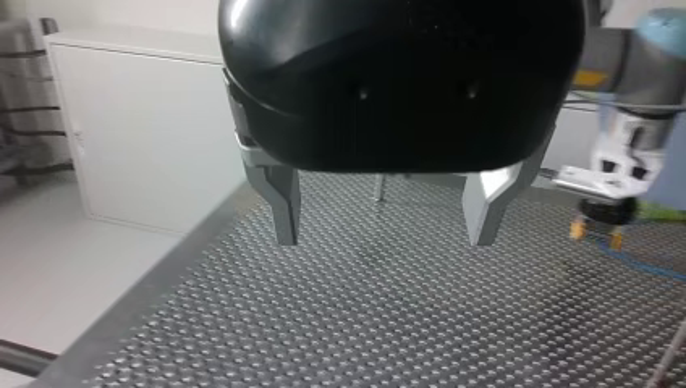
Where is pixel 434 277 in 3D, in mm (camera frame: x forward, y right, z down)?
(688, 120, 95)

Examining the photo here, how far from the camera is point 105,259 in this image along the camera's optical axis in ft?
5.706

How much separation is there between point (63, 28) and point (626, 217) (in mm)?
1957

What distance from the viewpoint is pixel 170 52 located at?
1.515 m

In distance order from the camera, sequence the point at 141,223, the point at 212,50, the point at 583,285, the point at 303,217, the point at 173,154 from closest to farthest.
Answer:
the point at 583,285 → the point at 303,217 → the point at 212,50 → the point at 173,154 → the point at 141,223

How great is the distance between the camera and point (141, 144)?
1699 millimetres

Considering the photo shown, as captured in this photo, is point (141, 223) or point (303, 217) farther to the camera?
point (141, 223)

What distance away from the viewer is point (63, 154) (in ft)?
7.037

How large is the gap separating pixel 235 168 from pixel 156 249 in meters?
0.456

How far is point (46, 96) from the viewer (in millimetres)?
1993

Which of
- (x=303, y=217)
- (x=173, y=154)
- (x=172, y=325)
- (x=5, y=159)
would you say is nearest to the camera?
(x=172, y=325)

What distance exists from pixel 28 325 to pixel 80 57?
84.9 cm

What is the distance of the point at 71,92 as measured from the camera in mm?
1666

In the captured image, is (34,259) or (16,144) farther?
(16,144)

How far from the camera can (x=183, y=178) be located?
1.727 meters

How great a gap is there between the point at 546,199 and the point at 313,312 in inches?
20.58

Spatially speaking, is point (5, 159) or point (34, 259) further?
point (5, 159)

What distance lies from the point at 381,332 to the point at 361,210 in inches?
11.14

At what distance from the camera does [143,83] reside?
5.180 ft

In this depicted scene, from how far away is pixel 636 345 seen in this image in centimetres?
59.6

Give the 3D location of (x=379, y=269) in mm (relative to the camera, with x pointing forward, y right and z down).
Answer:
(695, 44, 85)

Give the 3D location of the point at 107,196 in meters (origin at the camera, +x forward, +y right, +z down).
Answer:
(1.855, -0.906, -0.049)

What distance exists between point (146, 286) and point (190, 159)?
1116 millimetres
